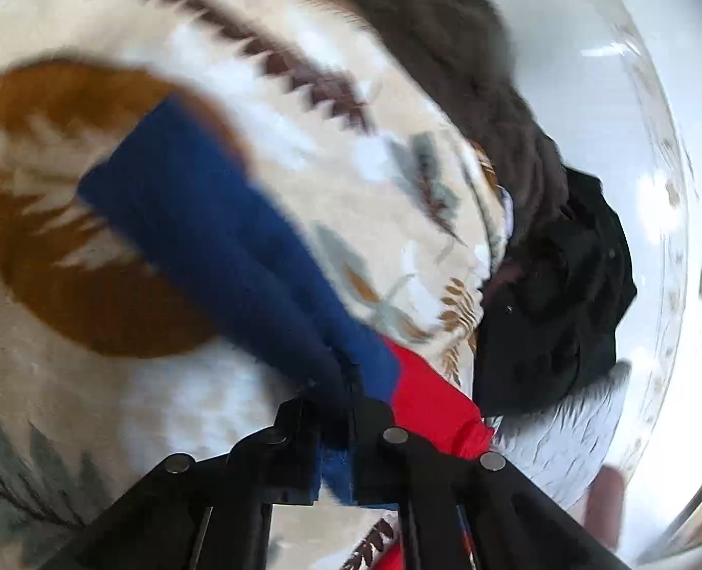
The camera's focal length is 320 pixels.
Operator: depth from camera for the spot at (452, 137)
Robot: 369 mm
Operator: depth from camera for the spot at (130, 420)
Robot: 97 mm
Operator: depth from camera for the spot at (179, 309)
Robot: 123 mm
